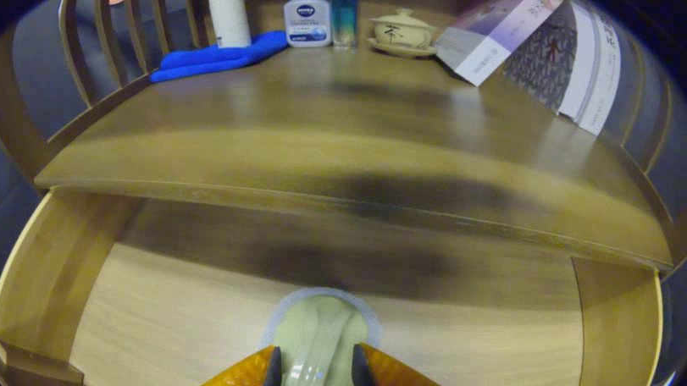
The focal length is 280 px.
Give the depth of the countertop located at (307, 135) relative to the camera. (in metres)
0.140 m.
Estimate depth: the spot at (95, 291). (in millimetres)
167 mm.
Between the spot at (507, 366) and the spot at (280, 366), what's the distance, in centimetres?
17.3 cm.
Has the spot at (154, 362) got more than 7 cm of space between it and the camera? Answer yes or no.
Yes.
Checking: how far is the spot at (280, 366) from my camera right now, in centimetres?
11.2 cm.
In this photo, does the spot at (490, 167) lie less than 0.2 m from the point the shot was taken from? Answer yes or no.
Yes.
